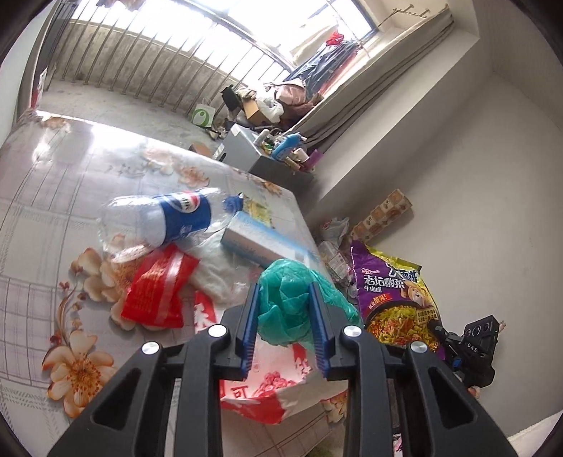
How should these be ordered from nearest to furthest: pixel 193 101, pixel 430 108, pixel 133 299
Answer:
pixel 133 299
pixel 430 108
pixel 193 101

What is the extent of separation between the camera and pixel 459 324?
46.81 inches

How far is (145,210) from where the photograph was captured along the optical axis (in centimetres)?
20.1

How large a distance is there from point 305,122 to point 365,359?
1.553 meters

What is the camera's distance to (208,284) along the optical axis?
257 millimetres

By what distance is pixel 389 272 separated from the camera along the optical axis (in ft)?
1.102

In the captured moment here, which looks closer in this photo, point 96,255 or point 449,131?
point 96,255

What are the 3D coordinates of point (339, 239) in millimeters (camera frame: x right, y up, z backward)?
(472, -85, -1770)

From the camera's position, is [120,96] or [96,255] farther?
[120,96]

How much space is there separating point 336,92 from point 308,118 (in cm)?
27.9

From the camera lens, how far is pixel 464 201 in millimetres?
1317

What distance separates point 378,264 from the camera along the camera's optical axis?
34.7 cm

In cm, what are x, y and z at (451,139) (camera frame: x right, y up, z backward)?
(148.8, 80.1, -139.9)

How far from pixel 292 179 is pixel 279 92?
0.757 m

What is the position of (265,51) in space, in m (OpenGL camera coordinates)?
(-0.155, 1.763, -1.665)

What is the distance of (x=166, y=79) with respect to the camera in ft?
4.934

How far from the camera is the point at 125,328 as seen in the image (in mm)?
159

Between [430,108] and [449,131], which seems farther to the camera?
[449,131]

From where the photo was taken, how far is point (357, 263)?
0.349 metres

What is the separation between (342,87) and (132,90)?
1831mm

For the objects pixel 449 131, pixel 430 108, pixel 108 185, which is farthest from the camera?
pixel 449 131

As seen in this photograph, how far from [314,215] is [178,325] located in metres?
1.523

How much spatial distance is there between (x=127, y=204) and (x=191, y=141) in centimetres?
168.0
